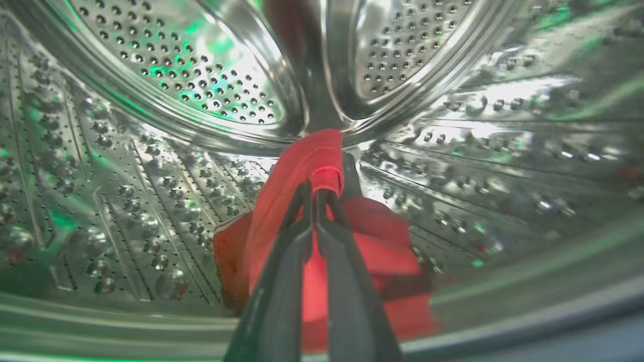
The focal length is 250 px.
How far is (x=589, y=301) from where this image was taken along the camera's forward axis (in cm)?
9.8

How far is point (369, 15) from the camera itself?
0.286 m

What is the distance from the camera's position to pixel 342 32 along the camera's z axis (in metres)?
0.293

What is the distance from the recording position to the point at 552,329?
10.3 cm

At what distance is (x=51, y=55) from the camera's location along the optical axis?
232mm

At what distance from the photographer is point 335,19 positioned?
0.929 feet
